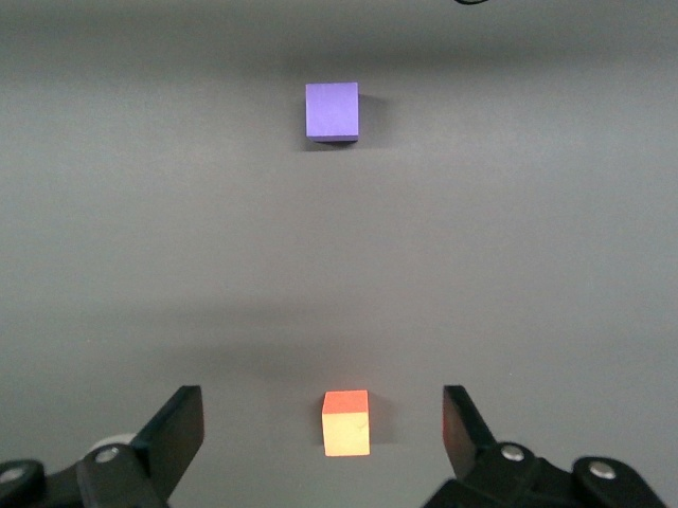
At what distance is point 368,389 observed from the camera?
23.48 inches

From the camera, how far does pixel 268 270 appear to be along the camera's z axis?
0.574 metres

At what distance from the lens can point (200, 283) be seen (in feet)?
1.910

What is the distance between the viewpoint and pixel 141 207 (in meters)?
0.569

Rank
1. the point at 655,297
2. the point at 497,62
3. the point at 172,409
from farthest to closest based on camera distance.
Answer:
the point at 655,297 > the point at 497,62 > the point at 172,409

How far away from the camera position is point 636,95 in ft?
1.685

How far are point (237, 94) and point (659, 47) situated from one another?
533 millimetres

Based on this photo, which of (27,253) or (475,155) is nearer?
(475,155)

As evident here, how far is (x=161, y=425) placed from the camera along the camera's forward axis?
0.121 metres

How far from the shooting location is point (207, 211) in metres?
0.564

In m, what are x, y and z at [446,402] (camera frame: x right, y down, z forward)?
(0.037, 0.052, 0.144)

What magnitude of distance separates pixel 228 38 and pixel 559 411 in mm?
688

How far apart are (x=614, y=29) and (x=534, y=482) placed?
0.602 metres

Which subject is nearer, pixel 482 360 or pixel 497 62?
pixel 497 62

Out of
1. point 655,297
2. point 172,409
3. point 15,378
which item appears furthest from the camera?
point 15,378

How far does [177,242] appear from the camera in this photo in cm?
57.4

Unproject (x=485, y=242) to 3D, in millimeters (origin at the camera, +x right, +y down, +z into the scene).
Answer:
(194, -17, 553)

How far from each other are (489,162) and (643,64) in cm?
21.9

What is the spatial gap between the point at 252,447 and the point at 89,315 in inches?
12.29

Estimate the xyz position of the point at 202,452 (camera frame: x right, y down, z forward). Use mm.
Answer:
(-214, 304, 627)

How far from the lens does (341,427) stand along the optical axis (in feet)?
1.798

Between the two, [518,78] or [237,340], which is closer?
[518,78]

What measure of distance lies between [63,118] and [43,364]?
1.202 ft
